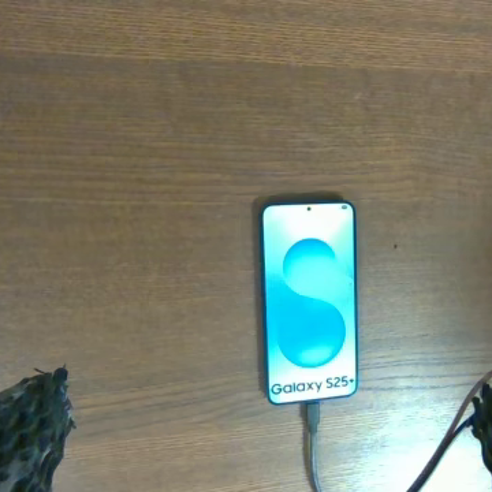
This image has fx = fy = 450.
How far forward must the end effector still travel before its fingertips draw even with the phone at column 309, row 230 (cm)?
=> 24.2 centimetres
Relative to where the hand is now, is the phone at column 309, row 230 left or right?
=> Right
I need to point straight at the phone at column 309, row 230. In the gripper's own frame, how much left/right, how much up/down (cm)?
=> Right 2.2 centimetres and down 6.7 centimetres
